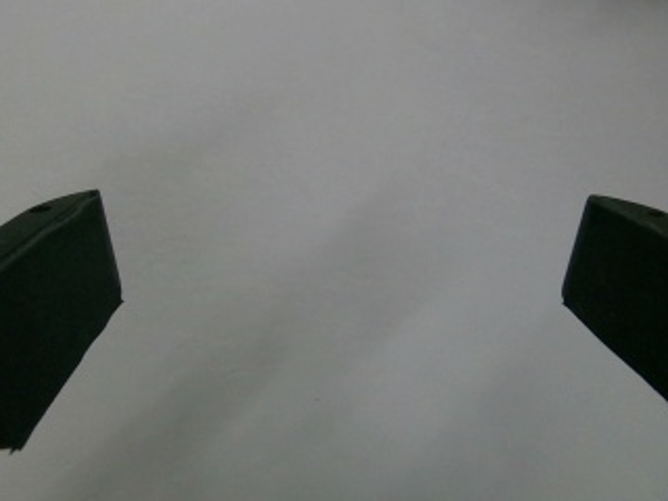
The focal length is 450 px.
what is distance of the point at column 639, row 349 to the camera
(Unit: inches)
The point at column 639, row 349 sits about 3 inches away.
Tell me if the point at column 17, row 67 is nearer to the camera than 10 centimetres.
No.
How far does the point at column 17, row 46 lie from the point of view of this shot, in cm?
19 centimetres.
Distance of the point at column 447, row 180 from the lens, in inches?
It's 8 inches away.
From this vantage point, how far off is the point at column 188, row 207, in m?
Depth: 0.17 metres.
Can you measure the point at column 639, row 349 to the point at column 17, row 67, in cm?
About 23 centimetres apart.
